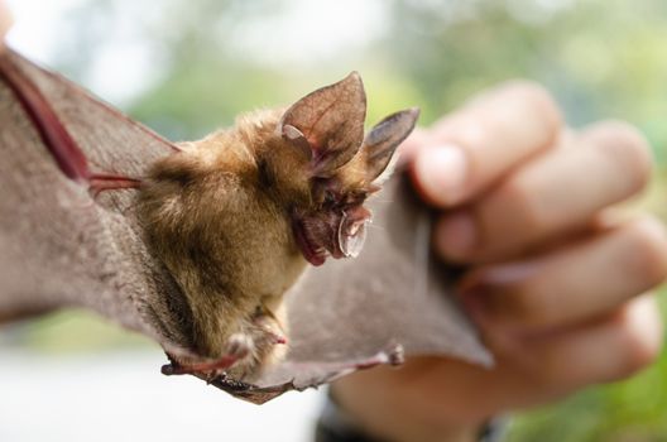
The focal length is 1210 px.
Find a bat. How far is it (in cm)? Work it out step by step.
Location: (265, 215)
Edges: (177, 369), (361, 83)
Apparent size = √((361 - 177)² + (369 - 83)²) = 340 px
Actual size ≈ 6.3 cm
Depth = focal length × actual size / apparent size = 1210 × 6.3 / 340 = 22.4 cm
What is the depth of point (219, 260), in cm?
22.5
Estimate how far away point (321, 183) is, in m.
0.22
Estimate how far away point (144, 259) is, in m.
0.23
